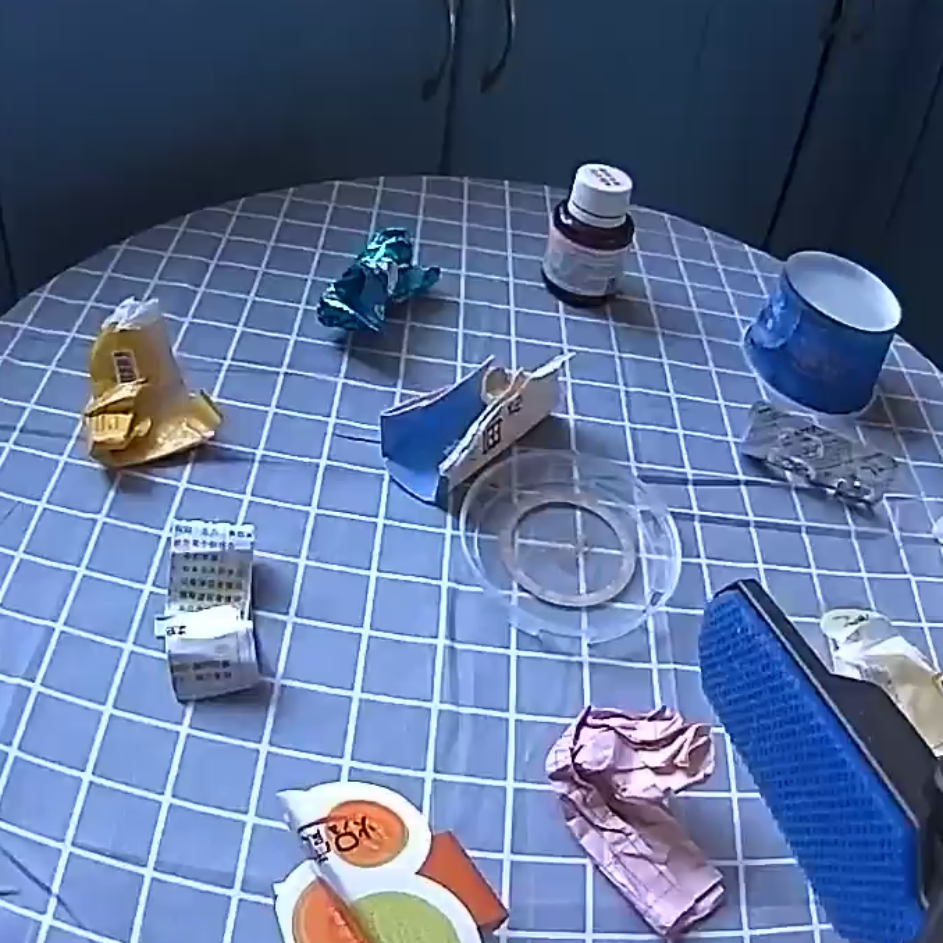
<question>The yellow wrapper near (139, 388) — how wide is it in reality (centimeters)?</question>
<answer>Around 4.9 cm, I'd say.</answer>
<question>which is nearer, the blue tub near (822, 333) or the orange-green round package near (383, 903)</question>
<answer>It's the orange-green round package.</answer>
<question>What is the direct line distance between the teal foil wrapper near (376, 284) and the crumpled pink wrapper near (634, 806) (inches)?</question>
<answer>I get 10.2 in.</answer>
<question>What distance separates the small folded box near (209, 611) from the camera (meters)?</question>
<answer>Depth: 0.285 m.</answer>
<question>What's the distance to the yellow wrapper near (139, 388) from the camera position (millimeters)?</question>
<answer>Depth: 360 mm.</answer>
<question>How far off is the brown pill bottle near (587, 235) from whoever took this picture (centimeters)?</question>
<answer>Somewhere near 42.9 cm.</answer>
